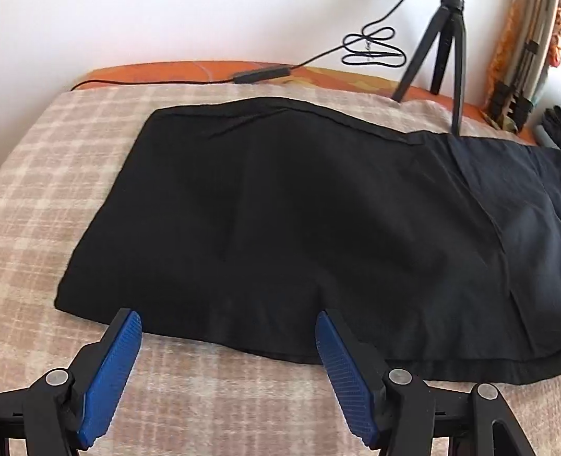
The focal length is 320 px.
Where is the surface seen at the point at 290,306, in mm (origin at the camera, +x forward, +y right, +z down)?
(169, 6, 42)

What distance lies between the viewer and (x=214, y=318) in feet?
0.523

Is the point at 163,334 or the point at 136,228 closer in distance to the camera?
the point at 163,334

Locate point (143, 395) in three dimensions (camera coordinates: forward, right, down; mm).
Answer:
(131, -64, 83)

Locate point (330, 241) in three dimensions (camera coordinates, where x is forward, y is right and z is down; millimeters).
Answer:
(193, 31, 8)

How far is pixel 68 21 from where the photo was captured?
0.317m

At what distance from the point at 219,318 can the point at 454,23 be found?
16.01 inches

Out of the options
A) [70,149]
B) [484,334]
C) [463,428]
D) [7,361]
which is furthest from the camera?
[70,149]

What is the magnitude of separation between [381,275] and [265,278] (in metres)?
0.068

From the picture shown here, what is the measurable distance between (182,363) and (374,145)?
0.729 ft

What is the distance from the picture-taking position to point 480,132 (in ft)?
1.243

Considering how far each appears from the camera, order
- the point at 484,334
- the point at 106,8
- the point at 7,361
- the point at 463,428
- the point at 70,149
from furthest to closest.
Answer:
the point at 106,8 → the point at 70,149 → the point at 484,334 → the point at 7,361 → the point at 463,428

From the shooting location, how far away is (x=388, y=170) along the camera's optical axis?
256 millimetres

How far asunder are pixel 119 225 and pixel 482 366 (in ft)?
0.806

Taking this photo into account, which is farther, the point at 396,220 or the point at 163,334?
the point at 396,220

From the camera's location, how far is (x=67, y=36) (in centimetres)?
33.5

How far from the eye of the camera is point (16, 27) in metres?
0.294

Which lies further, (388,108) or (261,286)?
(388,108)

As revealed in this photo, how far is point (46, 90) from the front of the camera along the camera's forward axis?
1.295 feet

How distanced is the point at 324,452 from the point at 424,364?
0.233 feet

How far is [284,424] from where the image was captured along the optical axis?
0.439 ft

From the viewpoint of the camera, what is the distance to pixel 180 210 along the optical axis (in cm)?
20.0

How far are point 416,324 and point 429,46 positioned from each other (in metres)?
0.329
